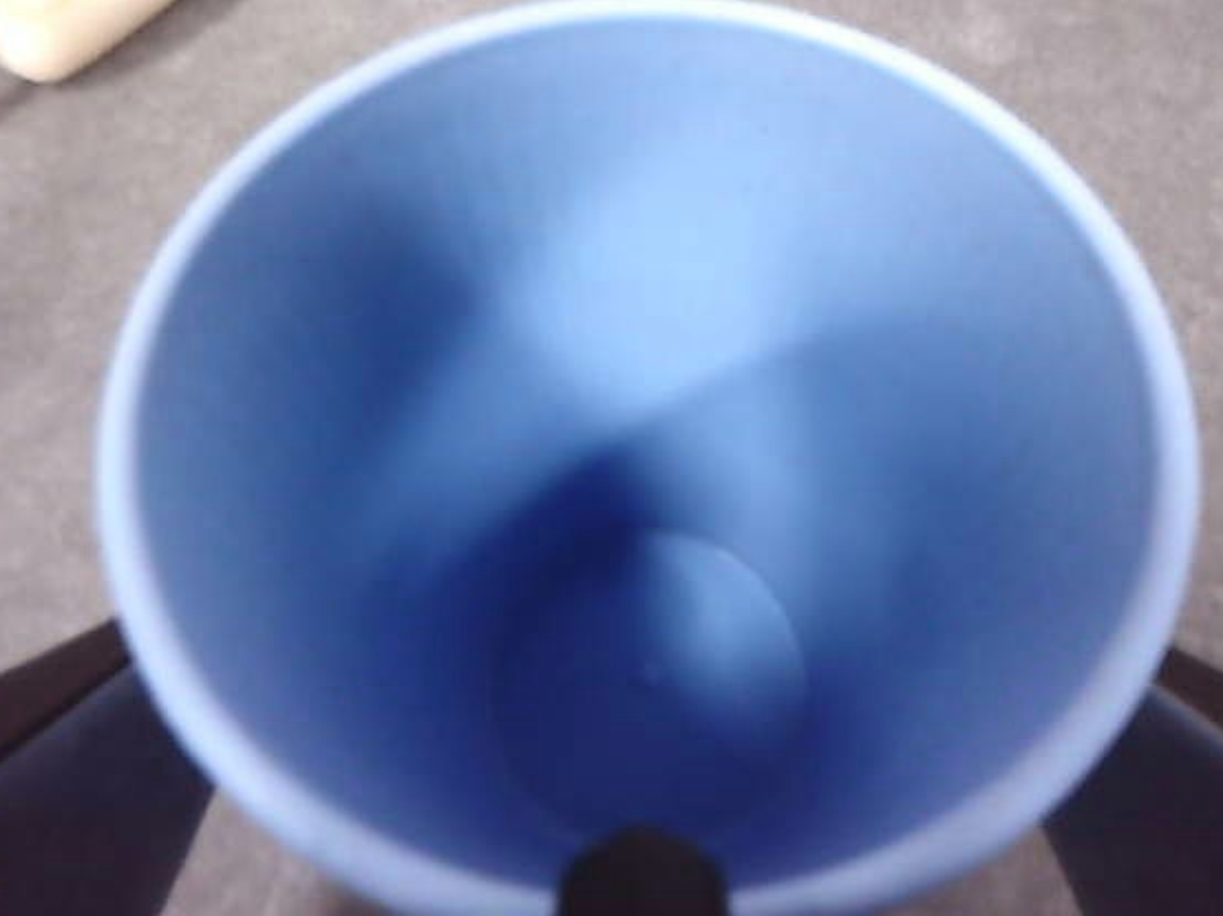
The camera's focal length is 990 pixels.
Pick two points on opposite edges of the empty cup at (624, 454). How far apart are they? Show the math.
Real span ≈ 8.0 cm
Endpoints: (96, 454), (1197, 454)
Span in the image = 1197 - 96 = 1101 px
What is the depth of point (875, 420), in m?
0.117
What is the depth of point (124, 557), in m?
0.069
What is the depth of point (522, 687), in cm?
9.2
